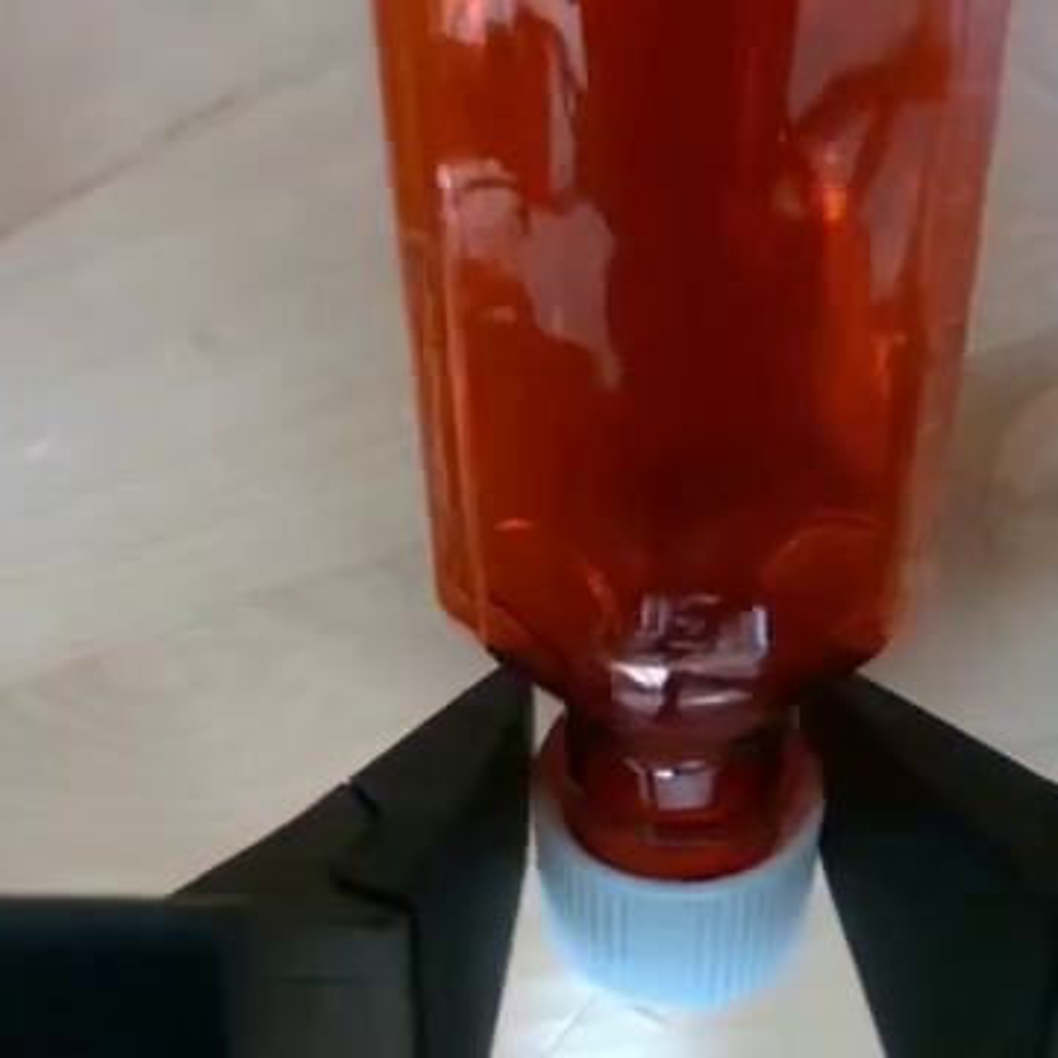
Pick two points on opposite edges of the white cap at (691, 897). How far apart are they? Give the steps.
Actual size: about 2.6 cm
Endpoints: (548, 907), (812, 890)
Apparent size = sqrt((812 - 548)^2 + (907 - 890)^2) = 265 px
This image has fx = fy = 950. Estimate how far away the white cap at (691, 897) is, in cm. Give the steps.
Distance from the camera = focal length * actual size / apparent size = 950 * 2.6 / 265 = 9.3 cm
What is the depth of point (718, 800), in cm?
8.7
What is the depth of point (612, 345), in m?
0.07
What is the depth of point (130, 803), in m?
0.14
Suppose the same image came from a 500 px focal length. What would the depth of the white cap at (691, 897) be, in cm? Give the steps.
Distance from the camera = focal length * actual size / apparent size = 500 * 2.6 / 265 = 4.9 cm
